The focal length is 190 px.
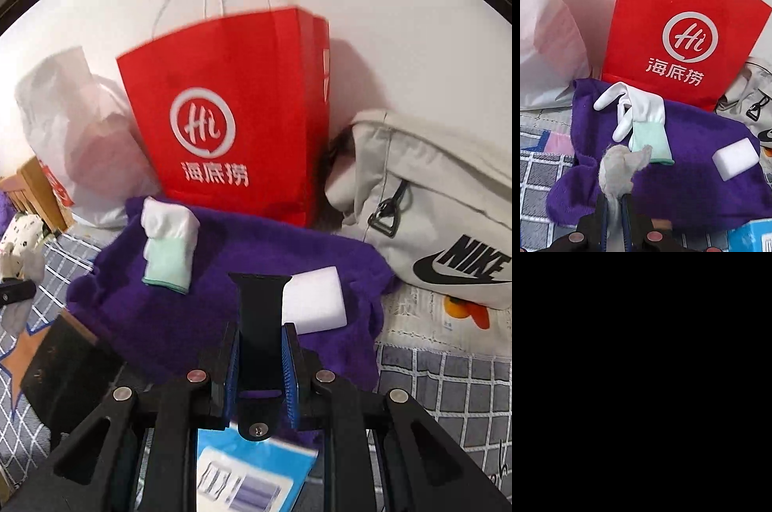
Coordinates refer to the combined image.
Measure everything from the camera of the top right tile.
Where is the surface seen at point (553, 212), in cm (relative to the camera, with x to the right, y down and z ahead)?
(-9.3, 8.8, 16.7)

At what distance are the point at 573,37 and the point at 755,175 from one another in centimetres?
38.3

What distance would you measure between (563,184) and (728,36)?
0.999ft

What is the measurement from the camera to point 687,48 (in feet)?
0.898

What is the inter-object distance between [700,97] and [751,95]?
12.8 cm

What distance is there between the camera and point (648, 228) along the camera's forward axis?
3.15 inches

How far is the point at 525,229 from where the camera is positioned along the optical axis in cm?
16.2

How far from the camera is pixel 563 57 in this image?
224 millimetres

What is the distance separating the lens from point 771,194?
28.7 centimetres

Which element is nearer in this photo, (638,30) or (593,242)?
(593,242)

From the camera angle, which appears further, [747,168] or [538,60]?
[747,168]

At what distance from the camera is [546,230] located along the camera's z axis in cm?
16.9

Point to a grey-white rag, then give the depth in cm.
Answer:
(619, 171), 11.8 cm

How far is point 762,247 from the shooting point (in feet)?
0.616

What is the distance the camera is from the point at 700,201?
26.6 cm

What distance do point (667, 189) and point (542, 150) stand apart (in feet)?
0.597

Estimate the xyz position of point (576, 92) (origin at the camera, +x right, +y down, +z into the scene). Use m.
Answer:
(-0.099, -0.051, 0.265)

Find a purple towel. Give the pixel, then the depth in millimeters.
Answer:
[695,184], 283 millimeters

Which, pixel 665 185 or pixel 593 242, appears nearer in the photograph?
pixel 593 242
